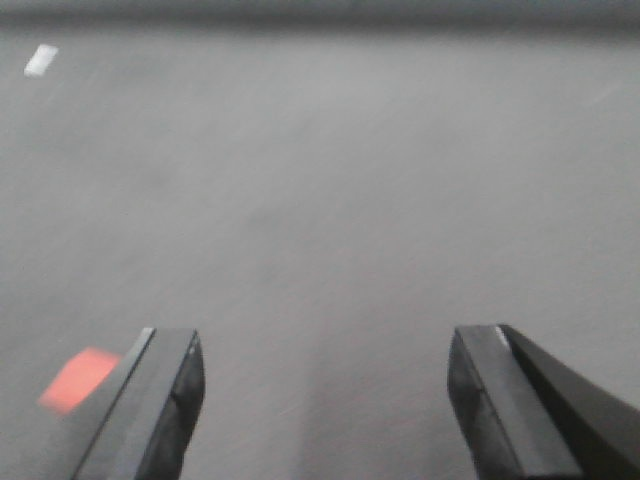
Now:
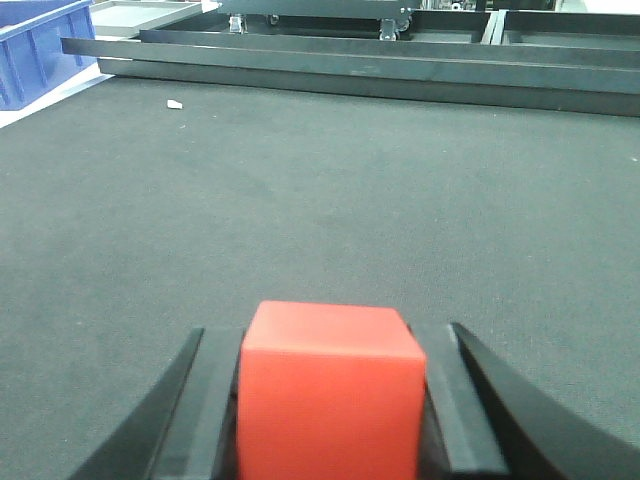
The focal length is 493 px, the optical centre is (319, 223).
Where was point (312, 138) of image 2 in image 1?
[225, 95]
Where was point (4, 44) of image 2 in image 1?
out of view
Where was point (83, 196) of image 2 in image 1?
out of view
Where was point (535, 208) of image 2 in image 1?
[504, 174]
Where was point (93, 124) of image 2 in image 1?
out of view
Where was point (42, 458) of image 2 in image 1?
out of view
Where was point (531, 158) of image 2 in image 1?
[489, 102]
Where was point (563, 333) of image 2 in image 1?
hidden
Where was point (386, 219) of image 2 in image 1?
[329, 209]
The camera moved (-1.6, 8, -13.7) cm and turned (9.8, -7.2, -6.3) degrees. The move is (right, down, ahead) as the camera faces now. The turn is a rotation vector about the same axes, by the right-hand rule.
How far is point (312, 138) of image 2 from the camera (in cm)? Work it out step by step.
In image 1: (225, 95)
Lens distortion: small
Without the rotation = (225, 95) rotated by (-9.8, 7.2, 6.3) degrees = (299, 177)
Shift in y = 177 − 138 = 39 px
Pixels from centre = 177 − 223 = -46 px
Depth = (focal length × move down − pixels from centre × move ahead) ÷ shift = (493 × 8 − (-46) × (-13.7)) ÷ 39 = (3944 − 630.2) ÷ 39 = 3313.8 ÷ 39 = 85.0 cm
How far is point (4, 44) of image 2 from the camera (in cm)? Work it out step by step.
In image 1: out of view, so can't triangulate
Estimated depth ≈ 98.3 cm
